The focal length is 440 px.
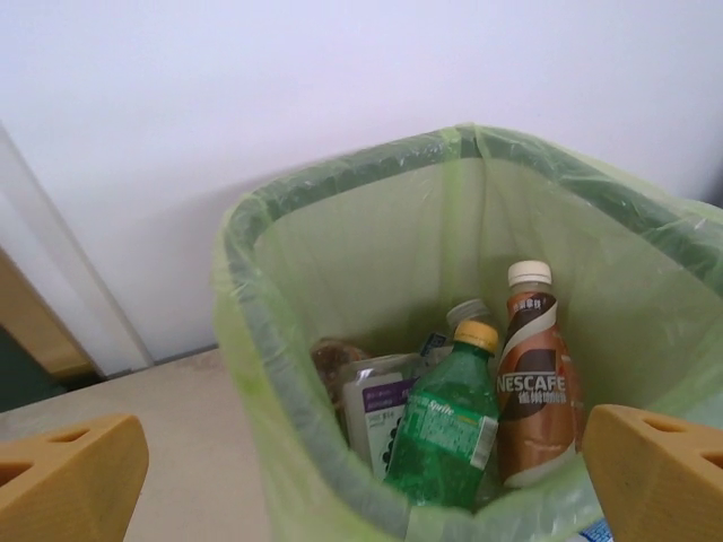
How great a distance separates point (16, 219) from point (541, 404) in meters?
0.48

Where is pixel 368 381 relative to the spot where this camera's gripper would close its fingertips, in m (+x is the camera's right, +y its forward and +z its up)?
(0.008, 0.234, -0.050)

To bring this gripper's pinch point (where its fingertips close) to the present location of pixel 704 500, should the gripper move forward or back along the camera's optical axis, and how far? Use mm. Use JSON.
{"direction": "back", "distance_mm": 32}

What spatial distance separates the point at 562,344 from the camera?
31.4cm

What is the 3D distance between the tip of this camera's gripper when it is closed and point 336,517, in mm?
92

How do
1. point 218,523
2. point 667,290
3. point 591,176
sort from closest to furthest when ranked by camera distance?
point 667,290 → point 591,176 → point 218,523

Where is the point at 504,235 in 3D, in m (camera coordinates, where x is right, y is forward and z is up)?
(0.124, 0.371, 0.028)

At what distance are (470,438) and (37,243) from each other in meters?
0.44

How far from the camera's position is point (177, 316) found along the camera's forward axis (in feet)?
1.83

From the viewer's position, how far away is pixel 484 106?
0.49 m

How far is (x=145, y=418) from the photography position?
511 millimetres

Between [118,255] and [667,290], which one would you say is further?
[118,255]

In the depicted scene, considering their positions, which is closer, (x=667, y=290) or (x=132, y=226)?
(x=667, y=290)

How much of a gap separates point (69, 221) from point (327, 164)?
293 mm

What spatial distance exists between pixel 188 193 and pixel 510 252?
1.051ft

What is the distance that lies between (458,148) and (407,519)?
268 millimetres

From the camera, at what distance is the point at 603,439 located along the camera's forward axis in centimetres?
8.6

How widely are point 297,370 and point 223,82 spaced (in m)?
0.30

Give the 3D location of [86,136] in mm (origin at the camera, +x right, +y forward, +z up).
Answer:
(-240, 386, 117)

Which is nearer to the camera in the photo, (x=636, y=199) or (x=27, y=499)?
(x=27, y=499)

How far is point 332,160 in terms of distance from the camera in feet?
1.03

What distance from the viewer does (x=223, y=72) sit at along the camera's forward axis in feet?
1.26

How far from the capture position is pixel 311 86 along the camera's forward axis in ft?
1.37

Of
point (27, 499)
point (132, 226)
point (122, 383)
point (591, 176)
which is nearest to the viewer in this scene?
point (27, 499)

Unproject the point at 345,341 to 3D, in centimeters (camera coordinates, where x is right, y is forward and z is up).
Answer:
(-1.1, 41.9, -7.0)

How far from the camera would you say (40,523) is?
0.07 metres

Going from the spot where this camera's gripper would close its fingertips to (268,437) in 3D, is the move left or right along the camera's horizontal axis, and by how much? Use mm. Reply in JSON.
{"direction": "left", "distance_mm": 39}
